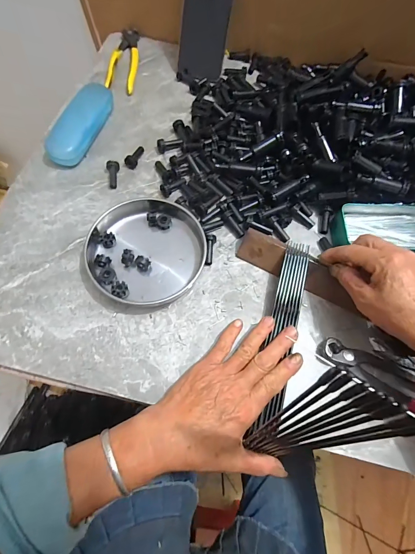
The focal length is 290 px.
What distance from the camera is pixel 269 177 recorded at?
1.376 feet

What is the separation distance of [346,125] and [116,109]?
35.3 centimetres

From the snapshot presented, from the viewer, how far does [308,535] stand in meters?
0.447

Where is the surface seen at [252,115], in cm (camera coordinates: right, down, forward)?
(7.1, -25.4, 46.3)

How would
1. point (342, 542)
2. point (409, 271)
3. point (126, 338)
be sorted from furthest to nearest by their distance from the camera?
point (342, 542)
point (126, 338)
point (409, 271)

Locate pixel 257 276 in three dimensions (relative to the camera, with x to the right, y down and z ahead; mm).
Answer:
(63, 0, 370)

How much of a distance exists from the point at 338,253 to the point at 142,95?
16.06 inches

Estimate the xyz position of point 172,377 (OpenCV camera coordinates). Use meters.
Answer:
(-0.037, 0.108, 0.316)

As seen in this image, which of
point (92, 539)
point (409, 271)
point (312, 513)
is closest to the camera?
point (409, 271)

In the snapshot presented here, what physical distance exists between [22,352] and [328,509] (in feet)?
3.610

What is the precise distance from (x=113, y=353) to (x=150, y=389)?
57mm

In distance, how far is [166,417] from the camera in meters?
0.268

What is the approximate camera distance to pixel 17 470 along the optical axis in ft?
0.788

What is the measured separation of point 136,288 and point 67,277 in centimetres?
8.6

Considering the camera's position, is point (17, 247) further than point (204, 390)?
Yes

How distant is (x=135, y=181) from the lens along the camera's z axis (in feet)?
1.374

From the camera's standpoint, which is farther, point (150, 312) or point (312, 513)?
point (312, 513)

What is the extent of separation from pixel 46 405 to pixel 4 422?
11.23 inches

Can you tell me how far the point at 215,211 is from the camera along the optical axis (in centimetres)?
39.4

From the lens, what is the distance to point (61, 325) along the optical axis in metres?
0.333

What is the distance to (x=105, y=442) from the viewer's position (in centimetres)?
25.6

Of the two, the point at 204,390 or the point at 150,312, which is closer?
the point at 204,390

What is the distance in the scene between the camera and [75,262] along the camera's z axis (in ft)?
1.200
